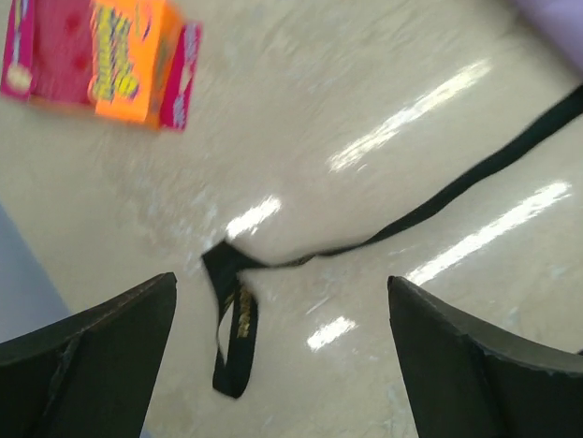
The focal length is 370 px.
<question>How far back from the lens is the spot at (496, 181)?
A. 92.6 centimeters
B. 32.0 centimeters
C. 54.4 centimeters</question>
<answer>B.</answer>
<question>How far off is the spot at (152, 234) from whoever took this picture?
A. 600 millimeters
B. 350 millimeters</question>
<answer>B.</answer>
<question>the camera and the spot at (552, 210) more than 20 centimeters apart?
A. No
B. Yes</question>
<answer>B.</answer>
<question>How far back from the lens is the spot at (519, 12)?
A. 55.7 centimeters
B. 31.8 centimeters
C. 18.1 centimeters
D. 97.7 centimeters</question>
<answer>B.</answer>
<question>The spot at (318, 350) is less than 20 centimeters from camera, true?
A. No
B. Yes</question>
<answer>A.</answer>
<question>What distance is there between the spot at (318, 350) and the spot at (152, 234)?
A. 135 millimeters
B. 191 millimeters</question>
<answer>B.</answer>
